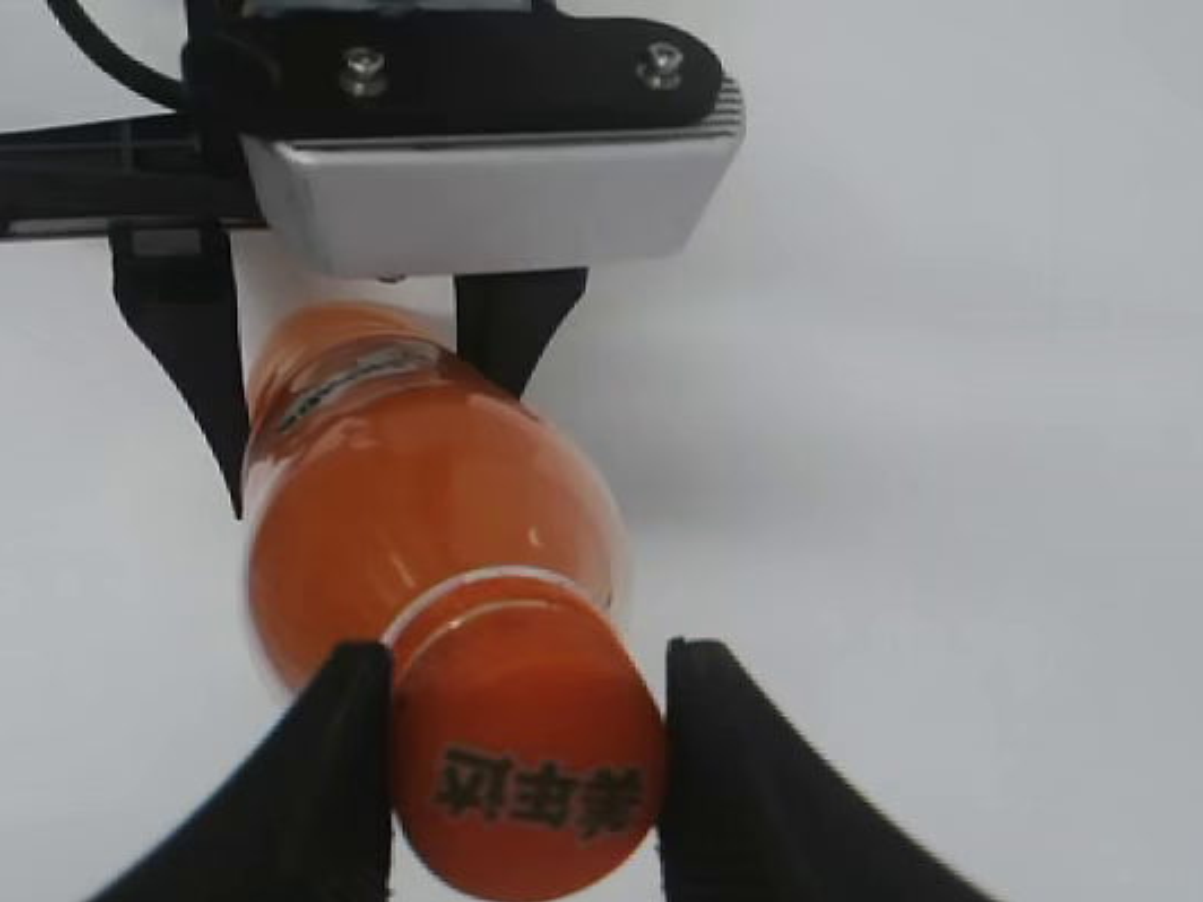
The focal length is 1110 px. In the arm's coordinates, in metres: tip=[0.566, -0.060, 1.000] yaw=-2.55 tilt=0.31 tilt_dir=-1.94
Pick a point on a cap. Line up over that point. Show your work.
Cap: at (521, 776)
Going straight down, the gripper lands at: (532, 733)
Gap right in the image ≈ -0.005 m
Gap up in the image ≈ 0.002 m
Image right, in the arm's axes = (cos(yaw), sin(yaw)) = (cos(-2.55), sin(-2.55)) = (-0.830, -0.558)
Image up, in the arm's axes = (-sin(yaw), cos(yaw)) = (0.558, -0.830)
Move = gap right * image right + gap up * image up = -0.005 * (-0.830, -0.558) + 0.002 * (0.558, -0.830) = (0.005, 0.001) m
Goal = tip + move = (0.566, -0.060) + (0.005, 0.001) = (0.571, -0.059) m
Length of the move = sqrt(0.005^2 + 0.001^2) = 0.005 m
Lined up to begin with (within 0.02 m)? 0.005 < 0.02, so yes
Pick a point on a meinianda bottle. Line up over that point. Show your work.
Meinianda bottle: at (408, 505)
Going straight down, the gripper lands at: (532, 733)
Gap right in the image ≈ -0.009 m
Gap up in the image ≈ 0.019 m
Image right, in the arm's axes = (cos(yaw), sin(yaw)) = (cos(-2.55), sin(-2.55)) = (-0.830, -0.558)
Image up, in the arm's axes = (-sin(yaw), cos(yaw)) = (0.558, -0.830)
Move = gap right * image right + gap up * image up = -0.009 * (-0.830, -0.558) + 0.019 * (0.558, -0.830) = (0.018, -0.011) m
Goal = tip + move = (0.566, -0.060) + (0.018, -0.011) = (0.584, -0.071) m
Length of the move = sqrt(0.018^2 + (-0.011)^2) = 0.021 m
Lined up to begin with (within 0.02 m)? 0.021 >= 0.02, so no
